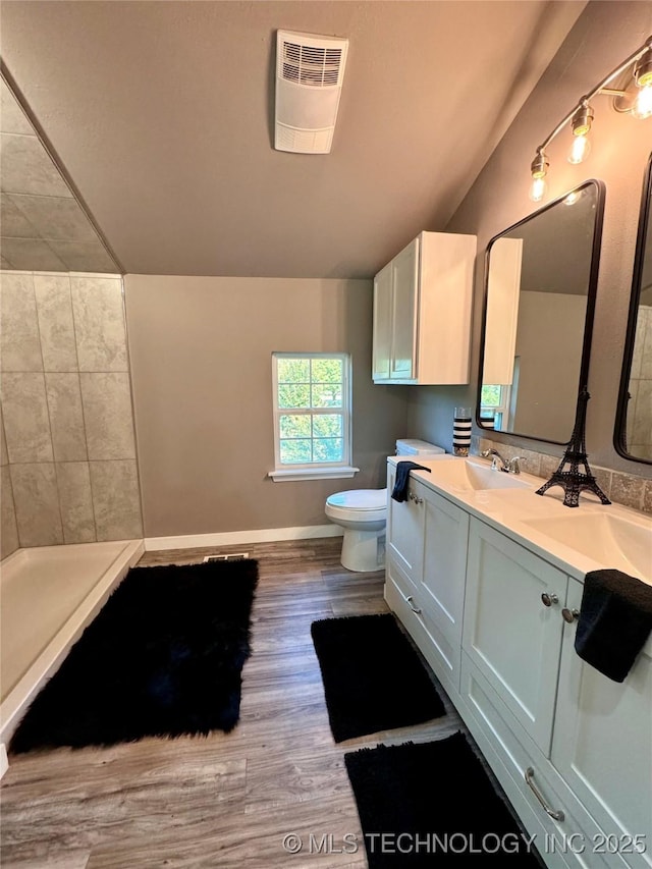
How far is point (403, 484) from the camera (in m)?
1.753
